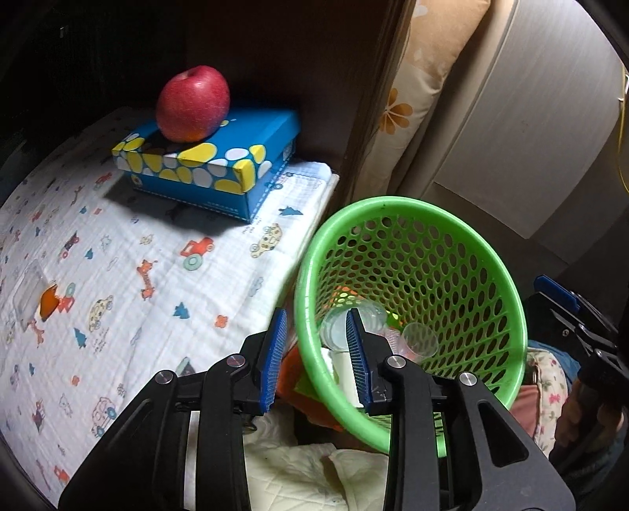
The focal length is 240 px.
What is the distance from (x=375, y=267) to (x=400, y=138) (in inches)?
16.22

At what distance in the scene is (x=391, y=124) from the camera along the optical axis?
53.7cm

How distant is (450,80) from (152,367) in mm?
804

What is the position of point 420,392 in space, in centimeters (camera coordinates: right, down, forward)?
(3.2, 4.3, 6.1)

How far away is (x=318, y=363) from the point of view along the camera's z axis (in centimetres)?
15.1

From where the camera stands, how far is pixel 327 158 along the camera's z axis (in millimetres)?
345

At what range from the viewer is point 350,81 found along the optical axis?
0.798 ft

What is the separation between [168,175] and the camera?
22.5 centimetres

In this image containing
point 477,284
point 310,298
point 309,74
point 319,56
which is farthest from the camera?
point 477,284

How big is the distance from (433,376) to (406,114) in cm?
60.8

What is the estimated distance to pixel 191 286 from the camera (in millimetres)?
220

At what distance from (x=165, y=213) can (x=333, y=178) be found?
0.25 m

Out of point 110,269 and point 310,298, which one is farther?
point 110,269

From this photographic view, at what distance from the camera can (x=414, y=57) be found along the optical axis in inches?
14.96

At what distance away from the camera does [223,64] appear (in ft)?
0.84

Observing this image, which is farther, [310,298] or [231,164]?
[231,164]

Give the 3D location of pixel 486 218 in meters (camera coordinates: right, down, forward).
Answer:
(0.466, -0.097, 0.541)

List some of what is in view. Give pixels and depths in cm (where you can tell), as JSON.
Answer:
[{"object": "red apple", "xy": [193, 104], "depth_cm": 18.0}, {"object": "green perforated basket", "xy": [491, 275], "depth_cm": 24.8}, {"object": "patterned bed sheet", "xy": [118, 275], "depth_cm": 21.2}, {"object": "blue spotted box", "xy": [208, 169], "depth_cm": 20.7}, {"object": "clear cup", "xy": [421, 340]}, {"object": "clear plastic lid", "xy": [334, 326]}]
